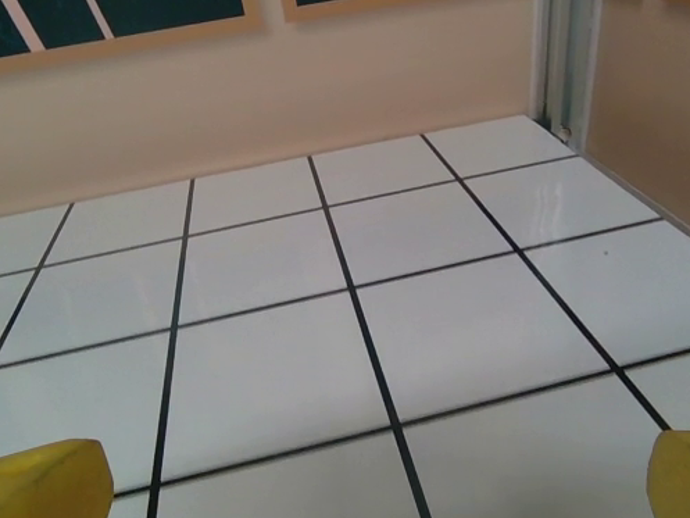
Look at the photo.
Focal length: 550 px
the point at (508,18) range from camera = 48.5 centimeters
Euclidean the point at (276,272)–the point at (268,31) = 23.5 centimeters
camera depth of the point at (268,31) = 45.8 centimeters
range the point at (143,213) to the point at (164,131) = 9.7 centimeters
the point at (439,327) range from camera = 27.3 centimeters
